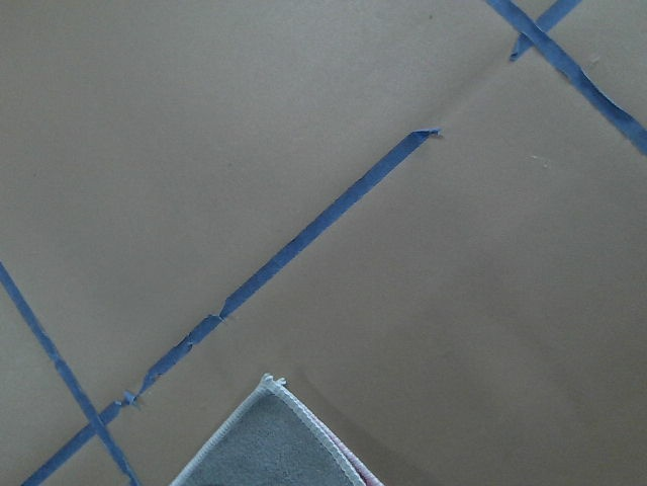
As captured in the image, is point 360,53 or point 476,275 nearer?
point 476,275

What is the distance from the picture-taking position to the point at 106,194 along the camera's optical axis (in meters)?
0.355

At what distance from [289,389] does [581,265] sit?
0.195 metres

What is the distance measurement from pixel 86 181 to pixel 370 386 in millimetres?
262

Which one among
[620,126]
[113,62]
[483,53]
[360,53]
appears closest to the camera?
[620,126]

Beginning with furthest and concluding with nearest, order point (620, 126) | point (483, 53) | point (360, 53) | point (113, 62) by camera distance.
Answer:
point (113, 62) → point (360, 53) → point (483, 53) → point (620, 126)

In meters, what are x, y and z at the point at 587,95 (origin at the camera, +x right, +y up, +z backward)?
(0.152, 0.084, -0.270)

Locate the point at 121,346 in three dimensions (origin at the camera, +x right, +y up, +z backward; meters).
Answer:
(-0.150, -0.078, -0.346)

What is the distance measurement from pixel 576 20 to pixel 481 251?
0.146 meters

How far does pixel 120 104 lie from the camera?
13.99 inches

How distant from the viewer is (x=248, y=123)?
0.326m

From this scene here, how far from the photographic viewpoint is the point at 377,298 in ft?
0.976

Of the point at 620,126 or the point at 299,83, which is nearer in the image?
the point at 620,126

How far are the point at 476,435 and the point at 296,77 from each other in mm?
256

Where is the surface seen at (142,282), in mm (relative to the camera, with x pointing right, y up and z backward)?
(-134, -31, -344)

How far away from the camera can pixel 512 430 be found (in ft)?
0.898

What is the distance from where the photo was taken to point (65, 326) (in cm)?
36.0

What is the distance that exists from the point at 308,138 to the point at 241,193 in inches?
2.40

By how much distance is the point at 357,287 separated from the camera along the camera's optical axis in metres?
0.301

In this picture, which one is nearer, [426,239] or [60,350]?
[426,239]

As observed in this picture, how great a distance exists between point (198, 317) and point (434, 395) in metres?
0.167

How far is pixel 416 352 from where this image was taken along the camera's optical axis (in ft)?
0.951

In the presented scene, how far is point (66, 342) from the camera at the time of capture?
359mm
